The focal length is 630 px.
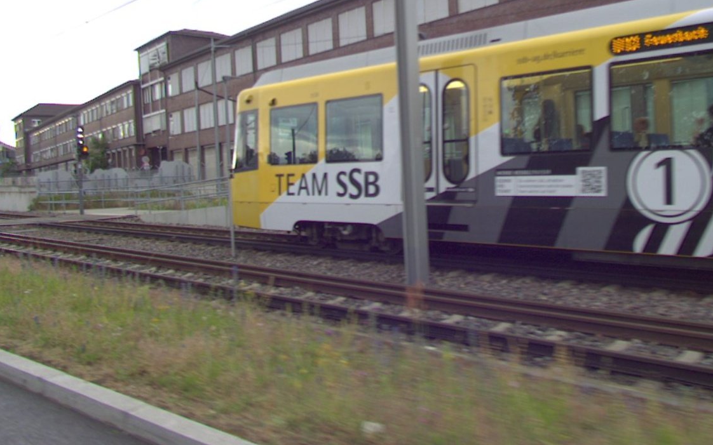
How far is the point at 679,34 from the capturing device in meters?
7.46

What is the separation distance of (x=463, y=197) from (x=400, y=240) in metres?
1.56

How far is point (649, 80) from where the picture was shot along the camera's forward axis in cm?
994

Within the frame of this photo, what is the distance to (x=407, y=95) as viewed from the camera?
981 cm

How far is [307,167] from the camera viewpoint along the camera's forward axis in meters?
13.9

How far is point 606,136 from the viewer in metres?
8.16

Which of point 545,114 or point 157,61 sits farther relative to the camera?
point 157,61

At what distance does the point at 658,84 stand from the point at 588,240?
3285 mm

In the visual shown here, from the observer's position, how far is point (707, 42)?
23.8ft

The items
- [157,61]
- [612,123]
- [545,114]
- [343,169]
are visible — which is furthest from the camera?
[157,61]

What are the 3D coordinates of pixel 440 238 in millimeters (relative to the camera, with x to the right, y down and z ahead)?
(1381, 247, 10331)

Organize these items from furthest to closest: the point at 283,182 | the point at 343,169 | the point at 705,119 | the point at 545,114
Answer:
the point at 283,182 → the point at 343,169 → the point at 545,114 → the point at 705,119

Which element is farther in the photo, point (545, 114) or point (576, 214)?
point (545, 114)

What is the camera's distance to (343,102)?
11.6 meters

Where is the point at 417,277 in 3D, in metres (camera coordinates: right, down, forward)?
(0.97, 0.82, 9.92)

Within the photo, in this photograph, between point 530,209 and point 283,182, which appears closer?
point 530,209

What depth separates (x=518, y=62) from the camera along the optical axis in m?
9.04

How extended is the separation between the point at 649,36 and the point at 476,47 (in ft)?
9.35

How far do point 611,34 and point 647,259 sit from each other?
9.59ft

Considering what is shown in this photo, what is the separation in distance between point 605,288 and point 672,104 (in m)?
3.39

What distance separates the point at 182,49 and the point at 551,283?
74.5 m

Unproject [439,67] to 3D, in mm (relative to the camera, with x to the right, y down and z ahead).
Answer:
(1346, -2441, 10067)

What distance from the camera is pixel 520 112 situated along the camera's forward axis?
9.89 meters
